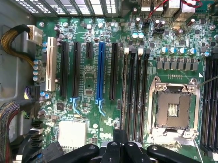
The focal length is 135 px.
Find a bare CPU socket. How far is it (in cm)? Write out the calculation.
Position in the image: (173, 109)
Edge pixels: (172, 128), (174, 92)
Size in the image = sqrt((174 - 172)**2 + (128 - 92)**2) = 36 px
True size ~ 5.7 cm
Depth = focal length * true size / size in the image = 135 * 5.7 / 36 = 21.4 cm
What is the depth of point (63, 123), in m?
0.217
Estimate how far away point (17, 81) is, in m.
0.203
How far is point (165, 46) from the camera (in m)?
0.209
